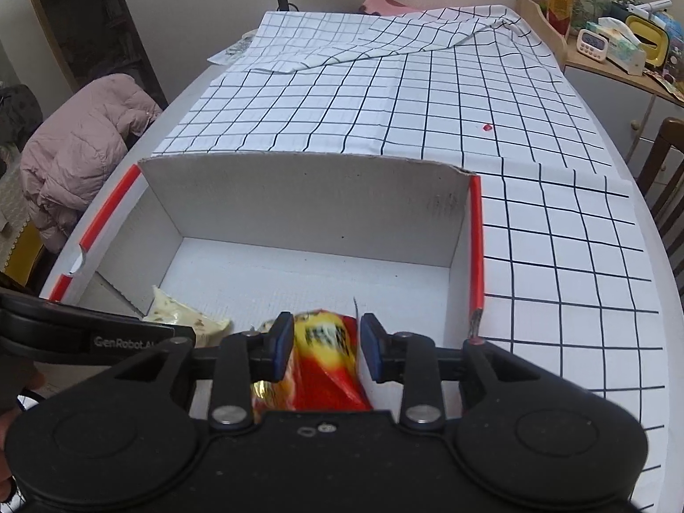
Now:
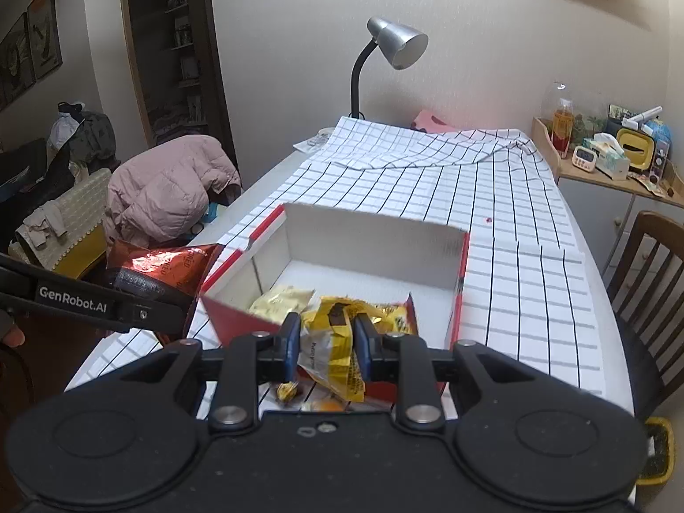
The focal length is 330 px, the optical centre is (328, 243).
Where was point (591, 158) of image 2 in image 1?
[601, 45]
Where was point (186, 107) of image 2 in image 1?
[119, 47]
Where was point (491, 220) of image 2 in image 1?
[491, 127]
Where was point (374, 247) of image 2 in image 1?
[295, 210]
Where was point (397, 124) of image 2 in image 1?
[340, 10]
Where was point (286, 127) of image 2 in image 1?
[208, 40]
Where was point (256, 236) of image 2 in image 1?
[91, 239]
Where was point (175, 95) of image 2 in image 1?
[105, 39]
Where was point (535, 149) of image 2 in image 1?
[529, 29]
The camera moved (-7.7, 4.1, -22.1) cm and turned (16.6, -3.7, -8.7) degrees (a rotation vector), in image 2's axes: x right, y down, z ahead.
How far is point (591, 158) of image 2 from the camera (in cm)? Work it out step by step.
Same point in image 1: (601, 45)
Lens distortion: too large to triangulate
Estimated depth ≈ 70.8 cm
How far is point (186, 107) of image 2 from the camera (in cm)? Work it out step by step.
Same point in image 1: (119, 47)
Lens distortion: too large to triangulate
Estimated depth ≈ 318.0 cm
